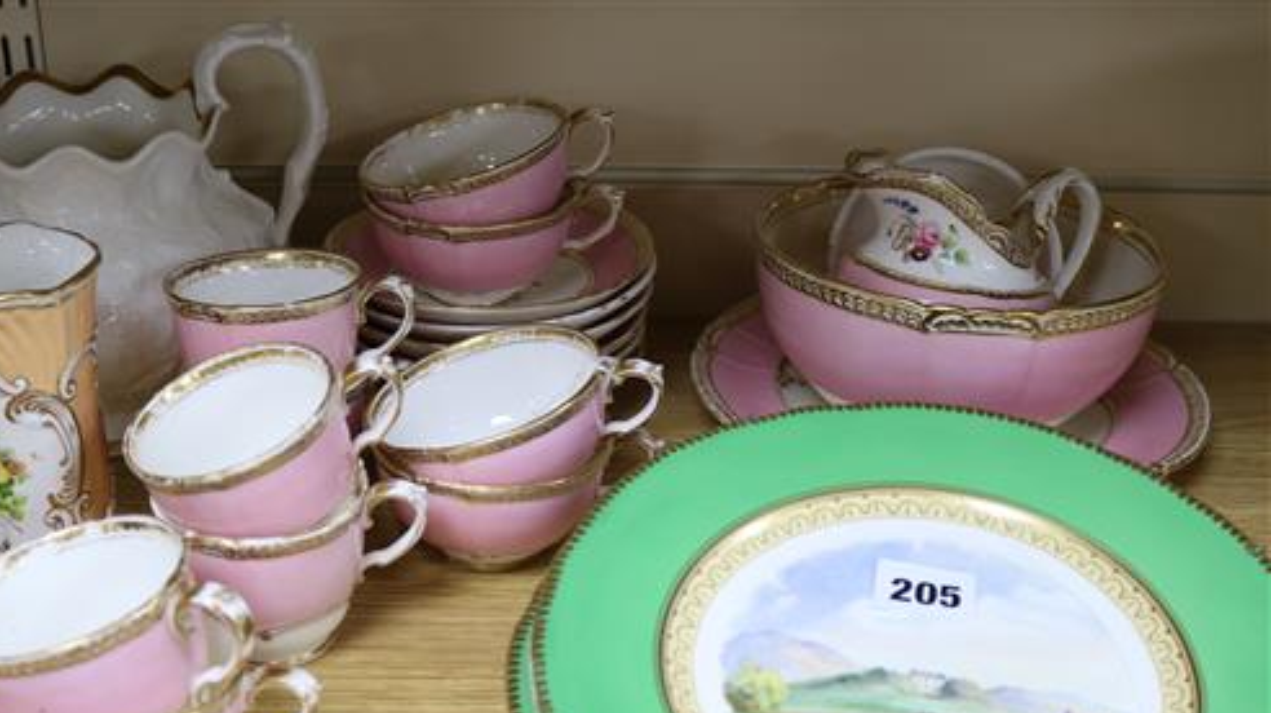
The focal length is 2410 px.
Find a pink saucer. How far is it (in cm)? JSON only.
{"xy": [1109, 424], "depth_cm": 95.4}
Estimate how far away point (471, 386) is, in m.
0.930
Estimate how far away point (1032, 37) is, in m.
1.010
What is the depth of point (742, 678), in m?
0.799
